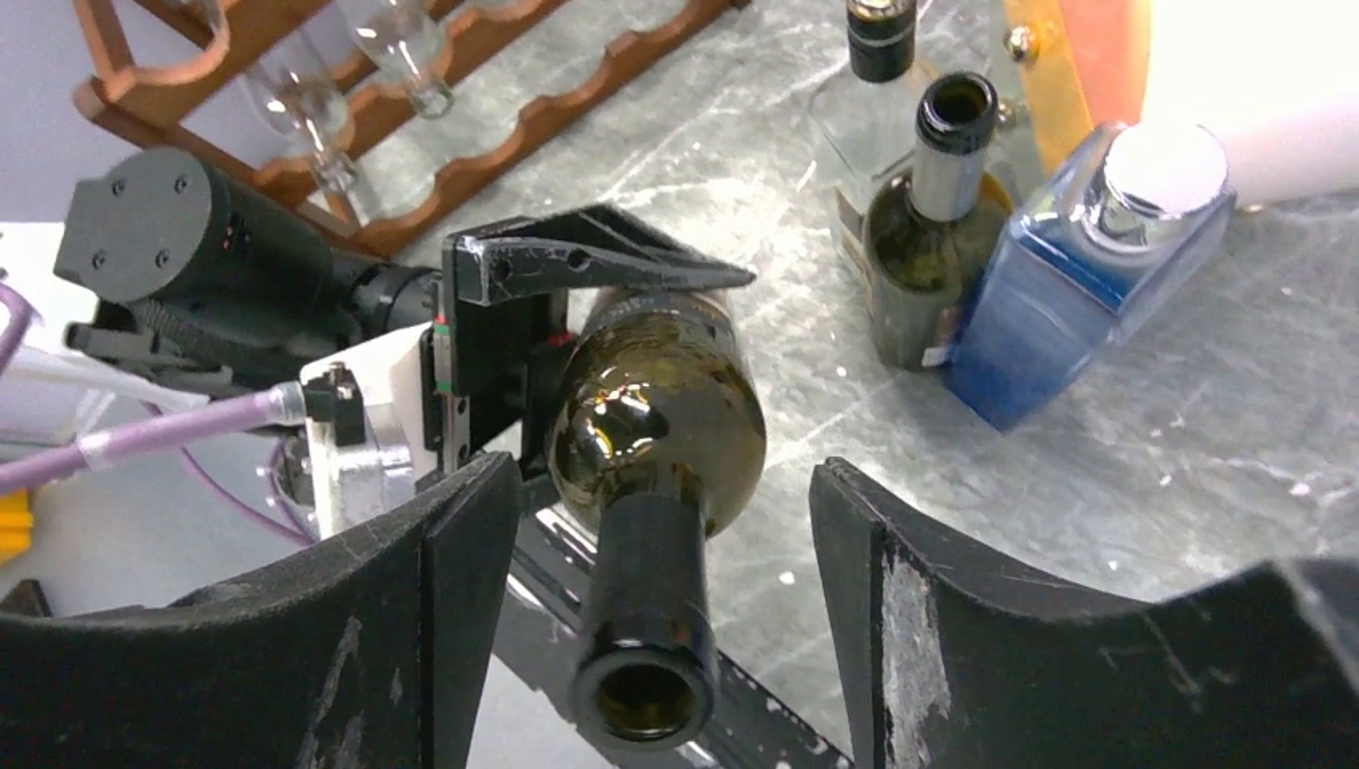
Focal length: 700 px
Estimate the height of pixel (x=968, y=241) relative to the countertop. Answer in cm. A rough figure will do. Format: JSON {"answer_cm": 20}
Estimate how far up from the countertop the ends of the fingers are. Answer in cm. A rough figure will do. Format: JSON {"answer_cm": 39}
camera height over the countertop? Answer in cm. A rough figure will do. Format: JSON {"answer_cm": 53}
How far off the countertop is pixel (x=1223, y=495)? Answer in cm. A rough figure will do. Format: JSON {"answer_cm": 0}
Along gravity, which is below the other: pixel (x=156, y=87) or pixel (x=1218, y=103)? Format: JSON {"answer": "pixel (x=1218, y=103)"}
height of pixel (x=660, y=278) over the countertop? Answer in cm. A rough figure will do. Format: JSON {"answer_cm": 28}
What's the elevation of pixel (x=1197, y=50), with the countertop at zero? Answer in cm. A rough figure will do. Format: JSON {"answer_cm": 22}
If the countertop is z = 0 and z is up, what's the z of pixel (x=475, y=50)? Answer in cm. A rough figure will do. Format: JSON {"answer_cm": 13}
